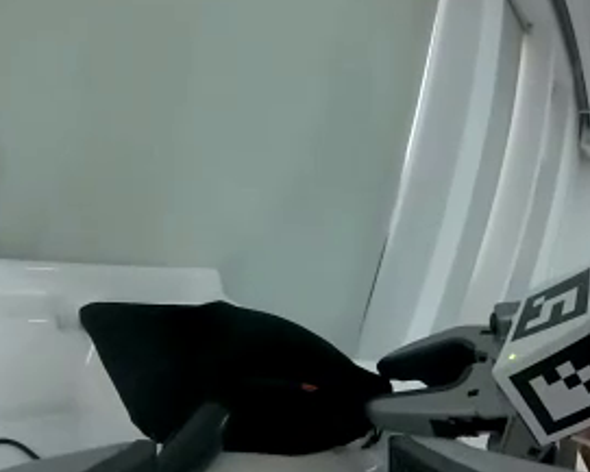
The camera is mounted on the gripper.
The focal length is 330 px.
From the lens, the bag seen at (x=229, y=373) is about 26.4 centimeters away.
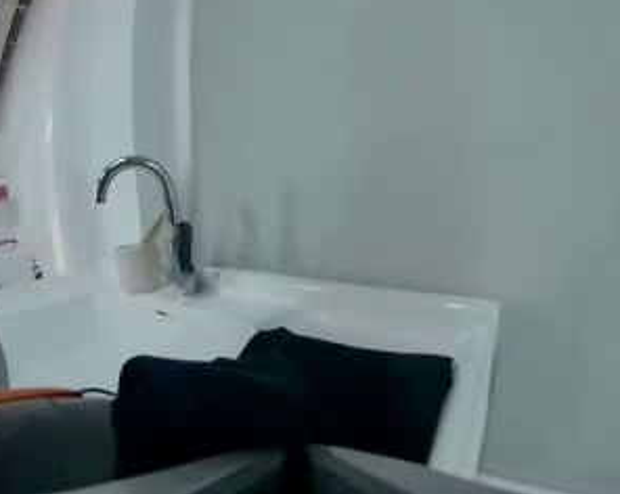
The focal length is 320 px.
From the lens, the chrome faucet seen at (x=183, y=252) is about 49.7 centimeters away.
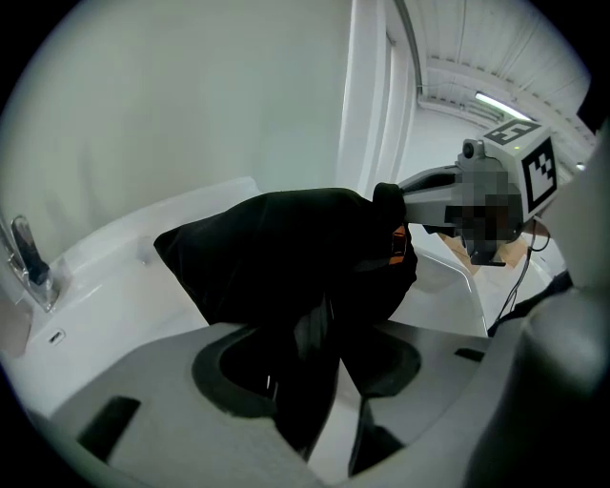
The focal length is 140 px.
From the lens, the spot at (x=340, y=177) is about 100.8 centimeters away.
